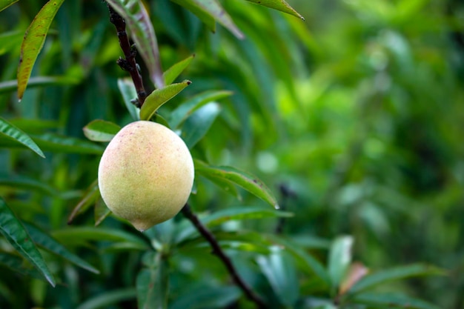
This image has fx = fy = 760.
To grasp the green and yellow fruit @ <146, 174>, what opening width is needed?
6.4 centimetres
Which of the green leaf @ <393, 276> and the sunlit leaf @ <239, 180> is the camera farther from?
the green leaf
